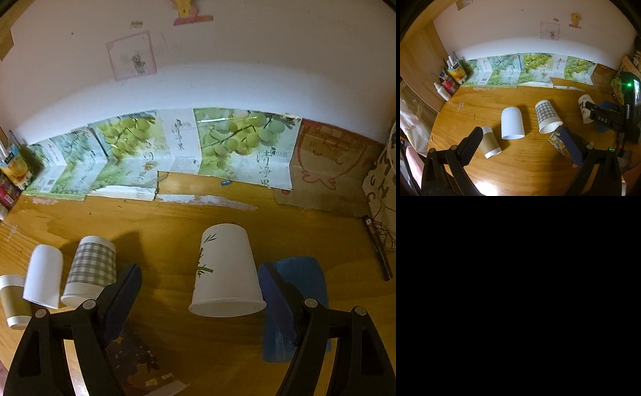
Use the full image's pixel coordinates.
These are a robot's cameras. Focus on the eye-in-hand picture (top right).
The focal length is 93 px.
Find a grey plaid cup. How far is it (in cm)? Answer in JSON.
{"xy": [547, 116], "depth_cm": 23.5}
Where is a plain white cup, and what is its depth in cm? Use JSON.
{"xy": [512, 123], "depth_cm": 24.7}
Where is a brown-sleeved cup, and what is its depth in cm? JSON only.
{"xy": [489, 142], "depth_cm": 22.3}
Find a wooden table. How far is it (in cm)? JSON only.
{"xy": [520, 165], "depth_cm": 22.5}
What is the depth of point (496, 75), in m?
0.446
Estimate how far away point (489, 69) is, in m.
0.462
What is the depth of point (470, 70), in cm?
48.1
